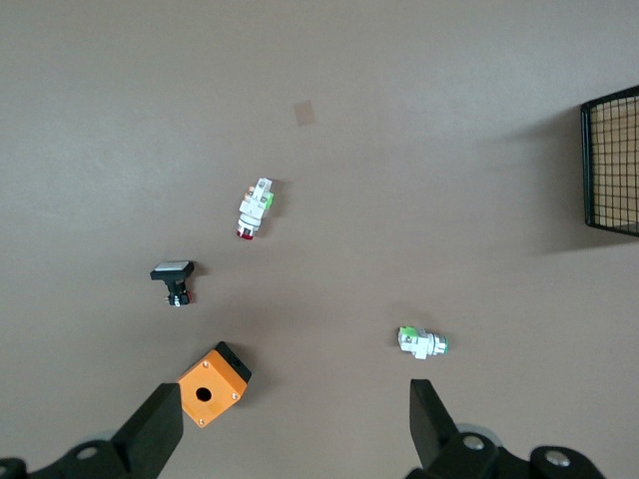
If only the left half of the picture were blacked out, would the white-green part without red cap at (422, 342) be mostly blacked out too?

no

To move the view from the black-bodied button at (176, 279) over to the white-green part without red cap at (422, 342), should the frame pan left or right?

right

